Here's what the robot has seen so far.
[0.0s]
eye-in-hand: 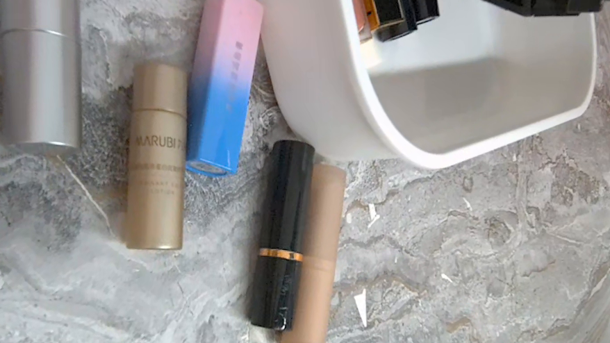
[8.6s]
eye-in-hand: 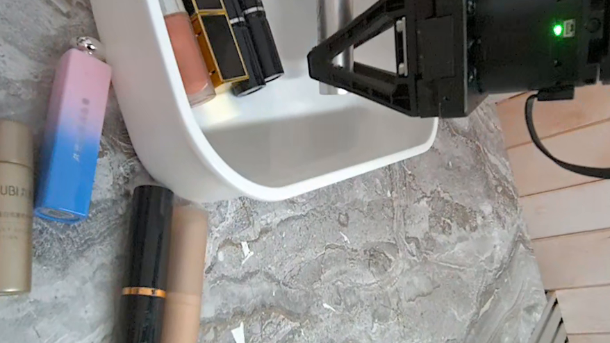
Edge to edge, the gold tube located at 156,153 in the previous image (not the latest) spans two centimetres.
